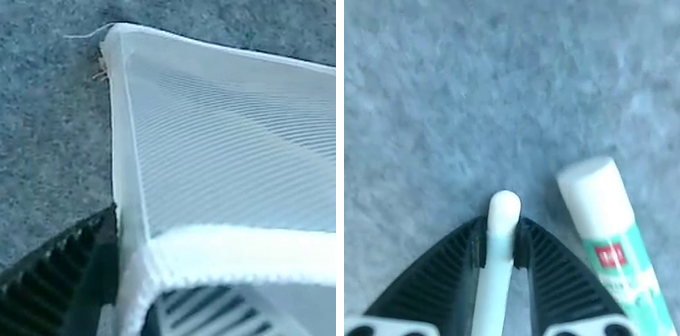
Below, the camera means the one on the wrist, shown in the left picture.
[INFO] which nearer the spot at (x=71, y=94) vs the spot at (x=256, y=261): the spot at (x=256, y=261)
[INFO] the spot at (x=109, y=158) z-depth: 284 mm
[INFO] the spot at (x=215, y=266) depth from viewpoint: 108 mm
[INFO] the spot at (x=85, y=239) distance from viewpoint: 129 mm
